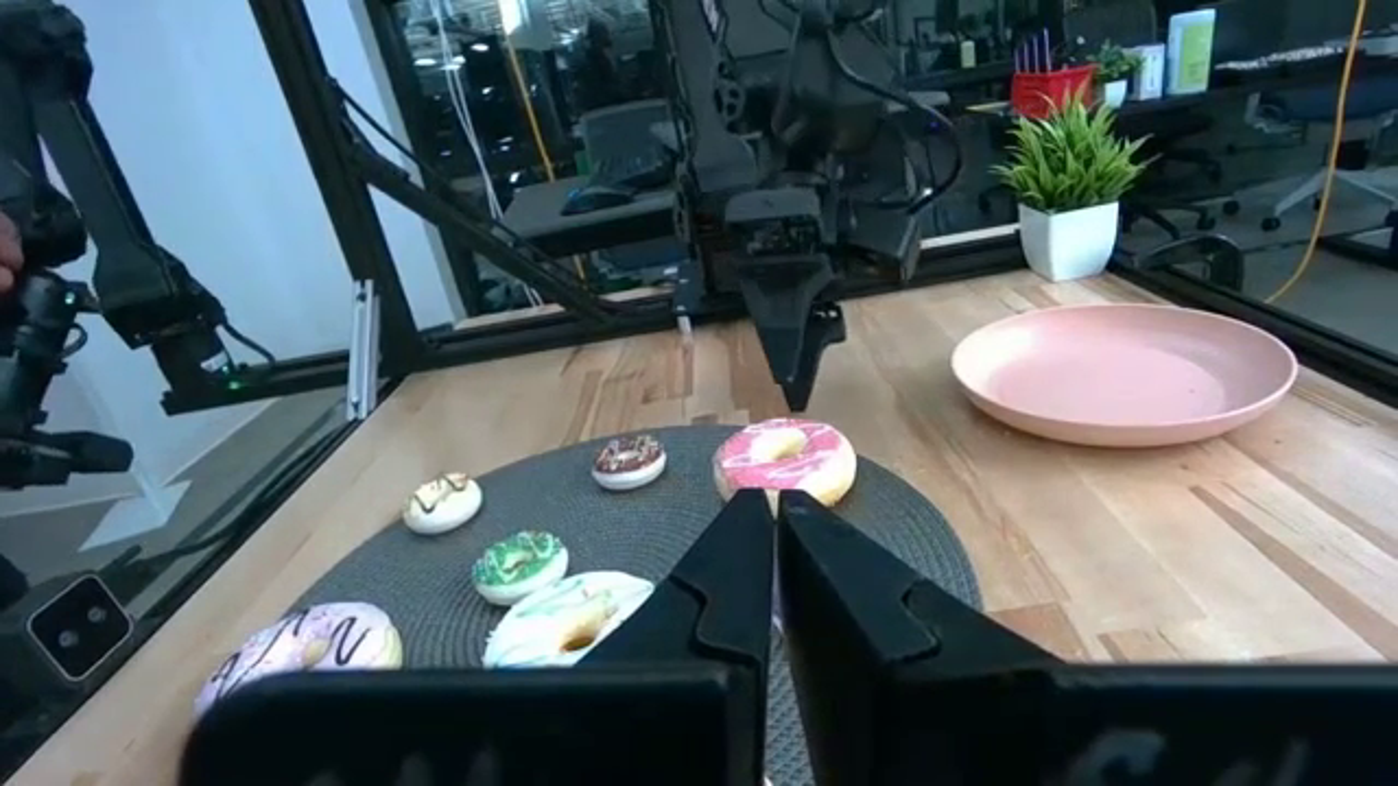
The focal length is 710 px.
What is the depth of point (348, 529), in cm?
49.2
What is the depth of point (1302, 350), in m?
0.467
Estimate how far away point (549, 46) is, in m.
2.998
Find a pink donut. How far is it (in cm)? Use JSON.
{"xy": [789, 455], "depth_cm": 42.5}
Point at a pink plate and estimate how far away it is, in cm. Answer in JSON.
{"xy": [1099, 374], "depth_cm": 49.2}
